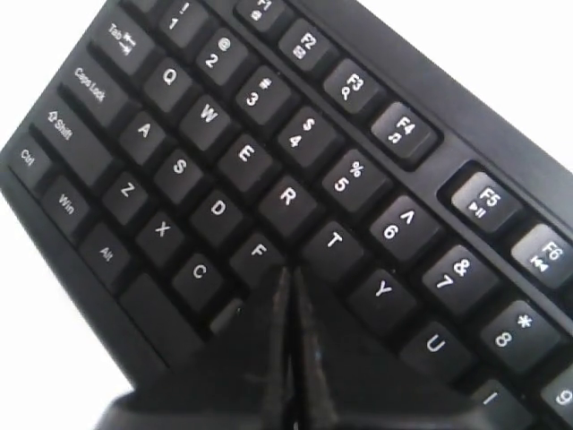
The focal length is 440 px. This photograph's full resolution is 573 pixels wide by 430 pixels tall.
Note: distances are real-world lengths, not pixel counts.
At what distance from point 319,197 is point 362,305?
0.109ft

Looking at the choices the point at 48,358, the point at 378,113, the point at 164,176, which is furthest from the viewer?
the point at 48,358

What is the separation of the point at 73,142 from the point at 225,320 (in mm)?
84

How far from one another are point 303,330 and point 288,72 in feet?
0.267

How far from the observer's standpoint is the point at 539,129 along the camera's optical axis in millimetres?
128

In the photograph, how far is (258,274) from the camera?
13.6 centimetres

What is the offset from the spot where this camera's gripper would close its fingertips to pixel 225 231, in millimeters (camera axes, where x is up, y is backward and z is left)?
(23, -20, 21)

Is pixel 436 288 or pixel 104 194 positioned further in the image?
pixel 104 194

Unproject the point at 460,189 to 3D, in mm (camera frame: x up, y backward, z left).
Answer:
(2, -118, -46)

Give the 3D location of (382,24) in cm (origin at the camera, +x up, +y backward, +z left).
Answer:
(5.1, -13.0, -2.8)

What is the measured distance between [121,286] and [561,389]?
0.439ft

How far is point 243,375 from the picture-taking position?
64 millimetres

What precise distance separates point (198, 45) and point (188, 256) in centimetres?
6.9

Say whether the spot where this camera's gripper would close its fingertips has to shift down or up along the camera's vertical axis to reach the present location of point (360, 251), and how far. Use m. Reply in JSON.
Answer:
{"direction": "up", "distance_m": 0.018}

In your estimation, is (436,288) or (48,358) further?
(48,358)

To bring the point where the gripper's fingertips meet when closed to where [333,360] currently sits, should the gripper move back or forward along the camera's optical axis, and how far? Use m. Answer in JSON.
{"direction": "back", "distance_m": 0.050}

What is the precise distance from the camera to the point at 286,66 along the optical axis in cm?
13.6

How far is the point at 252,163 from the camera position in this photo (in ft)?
0.451

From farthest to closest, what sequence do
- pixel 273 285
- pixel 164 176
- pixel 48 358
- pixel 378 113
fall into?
pixel 48 358
pixel 164 176
pixel 378 113
pixel 273 285

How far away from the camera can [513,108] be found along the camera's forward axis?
130 mm

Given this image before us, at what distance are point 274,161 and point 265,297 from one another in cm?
5.1

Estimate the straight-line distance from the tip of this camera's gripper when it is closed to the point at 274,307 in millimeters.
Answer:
31

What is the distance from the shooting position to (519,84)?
13.1cm

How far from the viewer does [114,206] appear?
0.505 ft

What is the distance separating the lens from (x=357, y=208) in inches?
5.00

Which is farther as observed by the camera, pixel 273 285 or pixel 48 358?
pixel 48 358

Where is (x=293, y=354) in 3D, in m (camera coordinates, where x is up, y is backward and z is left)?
(-0.038, -0.107, -0.002)
